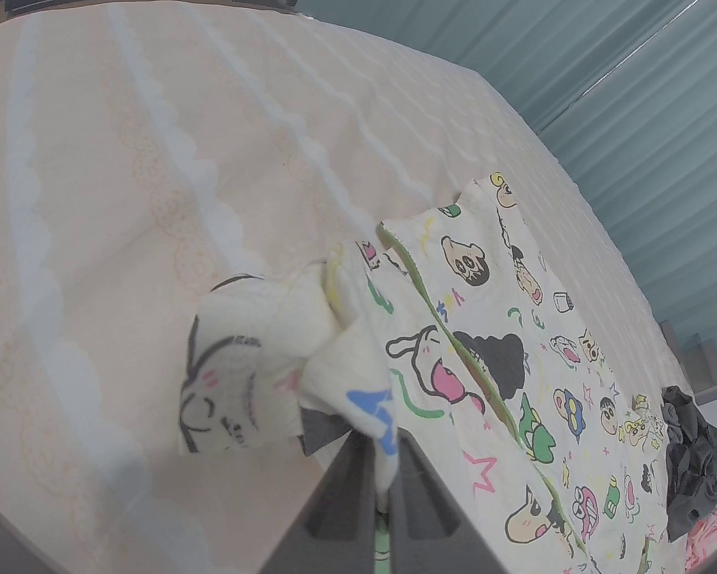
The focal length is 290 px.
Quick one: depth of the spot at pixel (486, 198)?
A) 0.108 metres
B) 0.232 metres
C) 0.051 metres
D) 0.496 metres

B) 0.232 metres

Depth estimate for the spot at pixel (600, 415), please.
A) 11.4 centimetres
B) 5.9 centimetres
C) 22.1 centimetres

C) 22.1 centimetres

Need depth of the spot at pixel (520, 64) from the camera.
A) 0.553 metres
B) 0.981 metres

B) 0.981 metres

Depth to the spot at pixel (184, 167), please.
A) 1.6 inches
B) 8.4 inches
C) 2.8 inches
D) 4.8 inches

D) 4.8 inches

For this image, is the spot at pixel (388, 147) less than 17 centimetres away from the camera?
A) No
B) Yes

A) No

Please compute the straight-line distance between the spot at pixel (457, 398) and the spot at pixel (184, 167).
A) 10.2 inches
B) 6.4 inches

B) 6.4 inches

